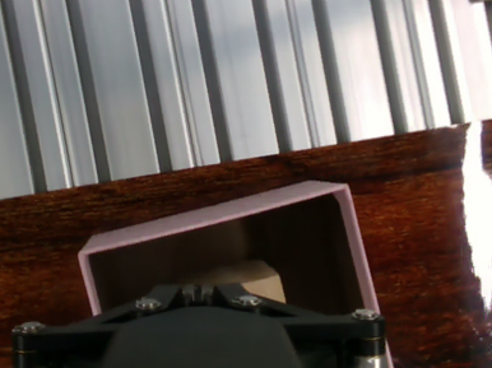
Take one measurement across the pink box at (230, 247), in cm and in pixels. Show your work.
Real span ~ 14.9 cm
Opposite edges: (84, 247), (362, 247)
Apparent span = 362 - 84 = 278 px
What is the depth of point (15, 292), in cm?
36.1
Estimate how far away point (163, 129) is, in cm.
37.6
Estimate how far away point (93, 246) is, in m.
0.302
